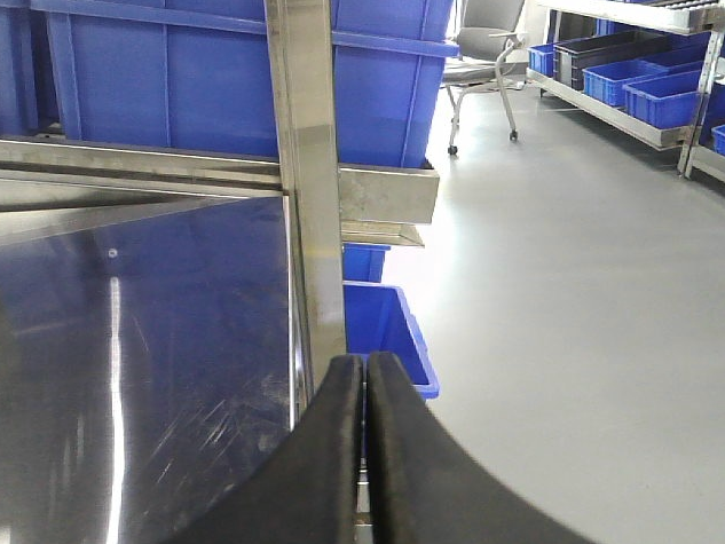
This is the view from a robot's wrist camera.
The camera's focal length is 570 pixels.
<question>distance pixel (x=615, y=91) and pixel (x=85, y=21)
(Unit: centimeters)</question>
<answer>Approximately 317.8 cm.</answer>
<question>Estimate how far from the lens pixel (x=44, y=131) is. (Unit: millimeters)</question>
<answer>Approximately 700 mm.</answer>
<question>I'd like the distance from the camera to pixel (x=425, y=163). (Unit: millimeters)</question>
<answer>Approximately 756 mm.</answer>
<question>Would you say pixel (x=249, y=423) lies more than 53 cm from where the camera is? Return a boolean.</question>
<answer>False</answer>
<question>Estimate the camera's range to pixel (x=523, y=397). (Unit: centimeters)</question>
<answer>Approximately 150.0 cm.</answer>
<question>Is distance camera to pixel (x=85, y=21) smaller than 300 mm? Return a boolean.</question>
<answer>False</answer>
